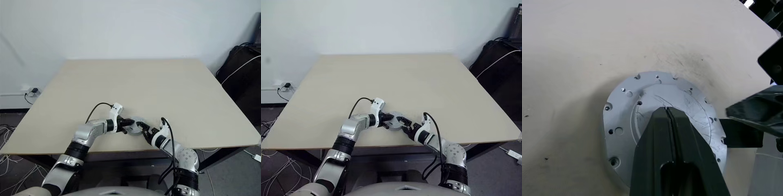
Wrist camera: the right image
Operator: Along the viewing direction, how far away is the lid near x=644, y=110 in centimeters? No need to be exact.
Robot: 10cm
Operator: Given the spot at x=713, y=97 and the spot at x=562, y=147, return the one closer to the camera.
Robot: the spot at x=562, y=147
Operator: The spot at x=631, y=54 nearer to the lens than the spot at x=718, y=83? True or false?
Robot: true
